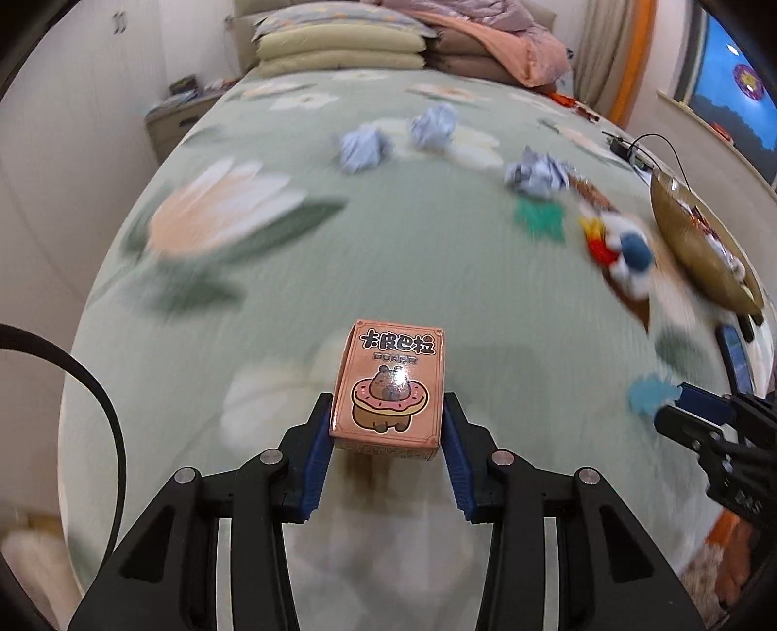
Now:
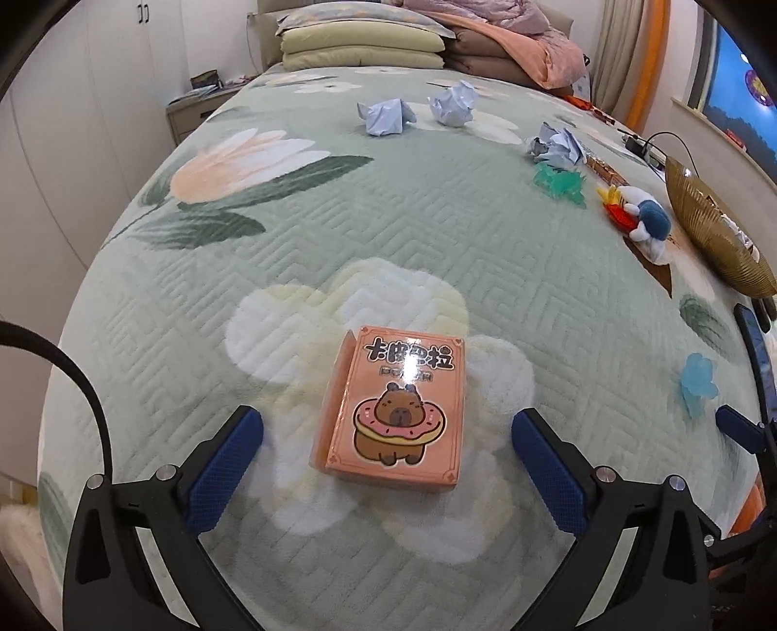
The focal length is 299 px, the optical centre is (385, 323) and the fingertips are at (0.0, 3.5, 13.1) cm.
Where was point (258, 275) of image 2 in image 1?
[242, 354]
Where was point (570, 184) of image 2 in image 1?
[550, 218]
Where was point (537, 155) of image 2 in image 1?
[518, 185]
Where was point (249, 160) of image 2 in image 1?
[225, 204]
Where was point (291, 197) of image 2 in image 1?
[269, 253]
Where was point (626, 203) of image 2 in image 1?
[607, 235]
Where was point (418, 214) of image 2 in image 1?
[395, 271]
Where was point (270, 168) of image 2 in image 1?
[246, 215]
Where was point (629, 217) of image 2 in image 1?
[609, 252]
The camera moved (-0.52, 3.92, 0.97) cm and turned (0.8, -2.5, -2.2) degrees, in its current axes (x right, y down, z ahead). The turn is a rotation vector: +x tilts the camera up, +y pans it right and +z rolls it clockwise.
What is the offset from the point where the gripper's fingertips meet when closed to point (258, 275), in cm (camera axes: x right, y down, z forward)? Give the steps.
In image 1: (242, 354)
Lens distortion: small
With the camera's turn undone = (242, 354) rotated by (-0.8, 2.5, 2.2) degrees = (256, 352)
Disparity in y = 352 − 275 = 77 px
Pixels from centre = 352 − 323 = 29 px
Depth = (focal length × move down − pixels from centre × move ahead) / disparity = (299 × 3.92 − 29 × 0.97) / 77 = (1172.08 − 28.13) / 77 = 1143.95 / 77 = 14.9 cm
Right of the camera ≈ -6.8 cm
Down from the camera ≈ -2.6 cm
From the fingertips = (right, down, depth) − fingertips = (-6.8, -2.6, 14.9) − (0.0, 3.5, 13.1) = (-6.8, -6.1, 1.8) cm
Would closing now pinch that exact spot? no
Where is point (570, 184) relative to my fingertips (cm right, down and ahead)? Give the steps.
In image 1: (550, 218)
Lens distortion: too large to triangulate
Estimated depth ≈ 20.0 cm
Right of the camera ≈ 15.9 cm
Down from the camera ≈ -12.0 cm
From the fingertips = (right, down, depth) − fingertips = (15.9, -12.0, 20.0) − (0.0, 3.5, 13.1) = (15.9, -15.5, 6.9) cm
Would closing now pinch that exact spot? no
